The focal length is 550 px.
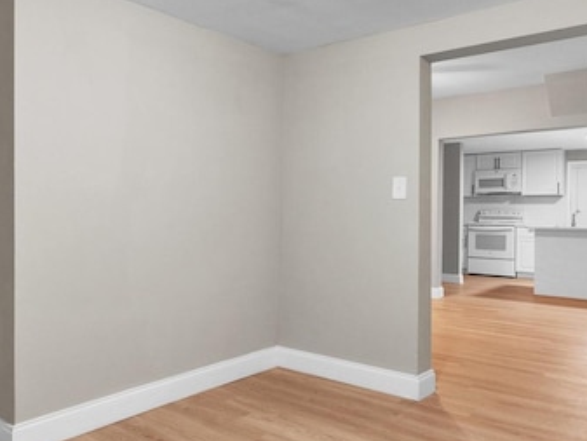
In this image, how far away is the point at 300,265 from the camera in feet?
12.8

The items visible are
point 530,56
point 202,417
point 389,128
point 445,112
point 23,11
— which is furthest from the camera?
point 445,112

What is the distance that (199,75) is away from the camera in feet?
11.1

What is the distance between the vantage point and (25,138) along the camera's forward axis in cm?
246

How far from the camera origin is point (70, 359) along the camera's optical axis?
2.66m

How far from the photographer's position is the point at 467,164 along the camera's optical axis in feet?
35.1

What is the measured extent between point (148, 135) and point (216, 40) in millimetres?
867

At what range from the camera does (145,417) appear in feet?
9.57

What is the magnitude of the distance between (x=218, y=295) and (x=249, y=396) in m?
0.66

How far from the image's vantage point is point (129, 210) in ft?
9.68

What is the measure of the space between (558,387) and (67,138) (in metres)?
3.27

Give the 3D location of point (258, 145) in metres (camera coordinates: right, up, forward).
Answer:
(-0.25, 0.53, 3.82)

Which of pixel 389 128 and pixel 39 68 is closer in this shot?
pixel 39 68

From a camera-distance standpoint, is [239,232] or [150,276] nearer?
[150,276]

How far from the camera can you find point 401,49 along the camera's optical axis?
3.45 m

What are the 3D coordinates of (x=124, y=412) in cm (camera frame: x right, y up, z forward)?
(-91, -103, 288)

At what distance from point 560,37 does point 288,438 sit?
8.39ft

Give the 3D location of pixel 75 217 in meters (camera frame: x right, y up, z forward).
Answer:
(-1.10, 0.02, 2.68)

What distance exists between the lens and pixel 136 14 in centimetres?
298

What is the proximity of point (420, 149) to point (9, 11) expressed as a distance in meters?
2.34

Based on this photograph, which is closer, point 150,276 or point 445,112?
point 150,276

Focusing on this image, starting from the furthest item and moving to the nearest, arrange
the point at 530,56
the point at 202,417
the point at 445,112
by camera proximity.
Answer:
1. the point at 445,112
2. the point at 530,56
3. the point at 202,417

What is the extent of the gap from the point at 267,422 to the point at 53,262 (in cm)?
138
